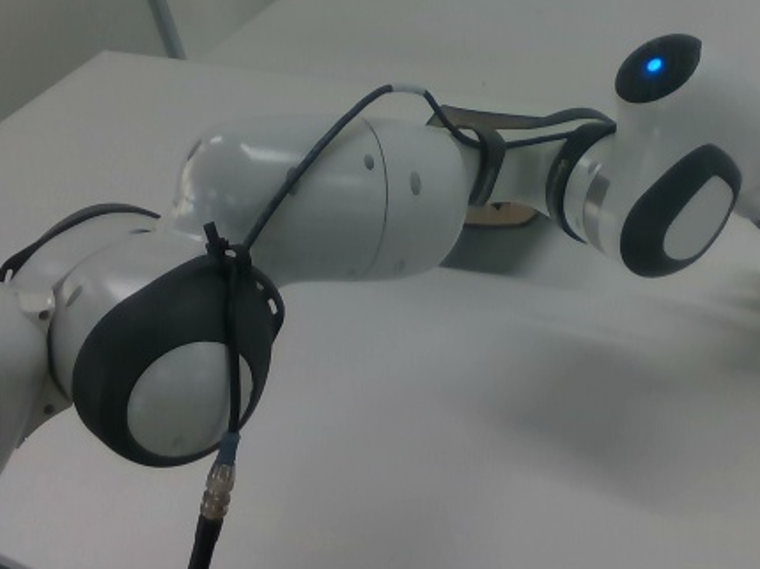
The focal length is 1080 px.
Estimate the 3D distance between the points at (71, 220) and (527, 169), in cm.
35.3
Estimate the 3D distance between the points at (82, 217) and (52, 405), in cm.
12.4
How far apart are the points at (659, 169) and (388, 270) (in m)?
0.230
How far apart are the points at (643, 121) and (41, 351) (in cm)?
43.5
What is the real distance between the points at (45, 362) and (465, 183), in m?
0.275
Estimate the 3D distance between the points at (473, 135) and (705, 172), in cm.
17.6
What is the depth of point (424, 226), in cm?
67.2
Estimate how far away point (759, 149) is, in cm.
82.7
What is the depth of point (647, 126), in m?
0.786
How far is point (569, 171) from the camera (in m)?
0.848
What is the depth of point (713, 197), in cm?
79.5
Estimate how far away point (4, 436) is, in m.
0.590
